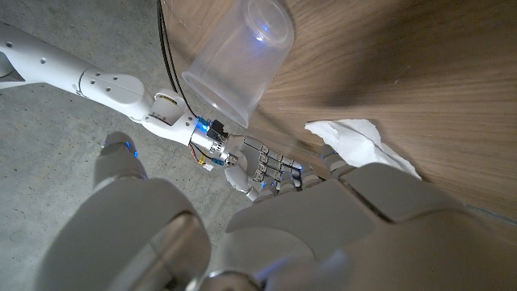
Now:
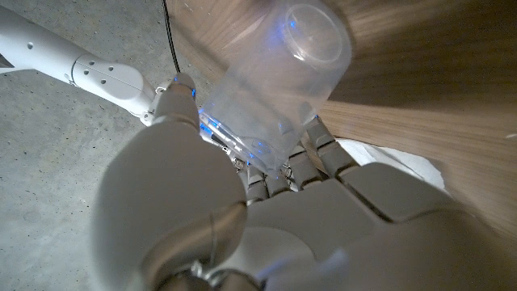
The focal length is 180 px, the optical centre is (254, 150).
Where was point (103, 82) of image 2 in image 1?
[108, 90]
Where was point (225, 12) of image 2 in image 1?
[212, 23]
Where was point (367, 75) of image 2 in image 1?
[313, 57]
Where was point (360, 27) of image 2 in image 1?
[301, 22]
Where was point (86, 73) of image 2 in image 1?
[92, 82]
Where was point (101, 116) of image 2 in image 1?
[94, 130]
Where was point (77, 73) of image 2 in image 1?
[84, 84]
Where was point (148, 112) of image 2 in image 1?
[148, 115]
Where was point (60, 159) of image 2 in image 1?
[52, 174]
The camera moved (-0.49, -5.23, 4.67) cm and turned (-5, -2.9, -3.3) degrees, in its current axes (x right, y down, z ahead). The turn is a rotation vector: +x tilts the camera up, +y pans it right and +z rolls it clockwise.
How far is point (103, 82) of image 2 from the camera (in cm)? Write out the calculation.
Same point in image 1: (108, 90)
Lens distortion: small, but non-square pixels can throw off triangulation
Estimated depth ≈ 30.6 cm
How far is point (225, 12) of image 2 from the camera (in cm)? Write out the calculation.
Same point in image 1: (212, 23)
Lens distortion: small, but non-square pixels can throw off triangulation
Estimated depth ≈ 19.5 cm
